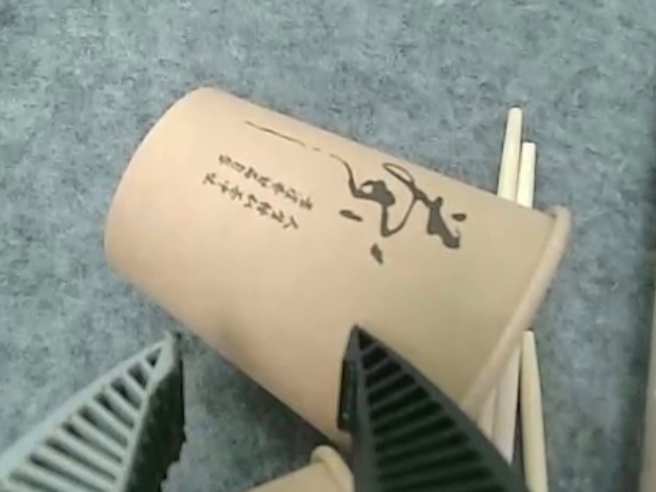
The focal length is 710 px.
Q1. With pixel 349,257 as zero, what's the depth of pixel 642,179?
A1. Approximately 0.103 meters.

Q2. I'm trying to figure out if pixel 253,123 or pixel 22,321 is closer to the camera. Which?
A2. Pixel 253,123.

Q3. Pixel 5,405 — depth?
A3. Approximately 0.179 meters.

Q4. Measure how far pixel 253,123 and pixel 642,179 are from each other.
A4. Approximately 0.146 meters.

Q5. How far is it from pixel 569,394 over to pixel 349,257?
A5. Approximately 0.103 meters.

